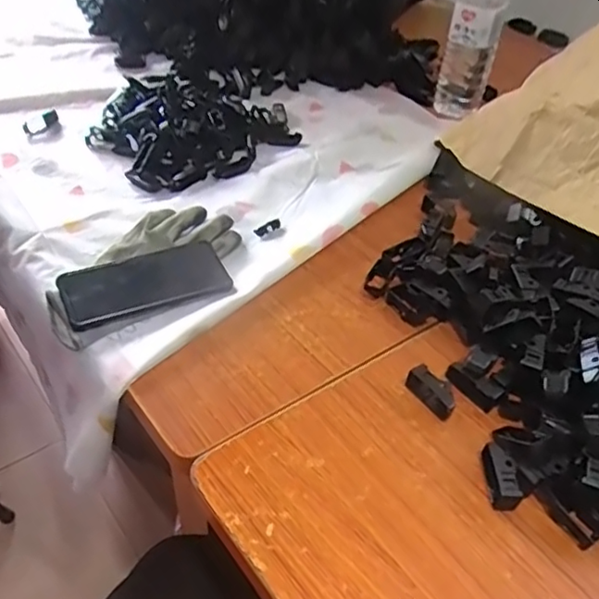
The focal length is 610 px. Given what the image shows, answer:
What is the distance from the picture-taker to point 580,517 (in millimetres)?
458

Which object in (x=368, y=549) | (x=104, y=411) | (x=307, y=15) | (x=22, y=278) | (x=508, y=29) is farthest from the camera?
(x=508, y=29)

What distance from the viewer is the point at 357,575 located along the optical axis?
41.6 centimetres

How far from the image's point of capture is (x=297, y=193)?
2.440 feet

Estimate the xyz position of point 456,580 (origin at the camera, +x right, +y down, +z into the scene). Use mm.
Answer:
(111, 199, 422)

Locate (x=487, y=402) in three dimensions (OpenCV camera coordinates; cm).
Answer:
(16.4, 9.0, 53.4)

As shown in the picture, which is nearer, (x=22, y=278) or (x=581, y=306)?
(x=581, y=306)

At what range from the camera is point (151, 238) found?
636 mm

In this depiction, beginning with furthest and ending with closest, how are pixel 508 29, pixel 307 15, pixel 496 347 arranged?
pixel 508 29
pixel 307 15
pixel 496 347

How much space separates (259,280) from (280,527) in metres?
0.267

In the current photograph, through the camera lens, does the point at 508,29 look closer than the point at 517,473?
No

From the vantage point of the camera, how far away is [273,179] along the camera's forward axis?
29.89 inches

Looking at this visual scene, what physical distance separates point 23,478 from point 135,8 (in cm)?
81.4

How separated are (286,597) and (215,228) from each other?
1.288 feet

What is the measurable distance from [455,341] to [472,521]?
0.187 meters

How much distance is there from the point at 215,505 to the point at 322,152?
507 millimetres

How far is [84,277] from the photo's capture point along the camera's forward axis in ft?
1.939

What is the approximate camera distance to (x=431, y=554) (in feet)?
1.420

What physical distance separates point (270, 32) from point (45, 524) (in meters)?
0.917

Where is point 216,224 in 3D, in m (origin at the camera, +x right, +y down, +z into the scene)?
(-0.091, -0.081, 0.668)

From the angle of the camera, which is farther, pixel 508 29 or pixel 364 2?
pixel 508 29

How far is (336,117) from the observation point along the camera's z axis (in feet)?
2.918

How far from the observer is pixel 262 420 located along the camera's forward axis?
0.506m
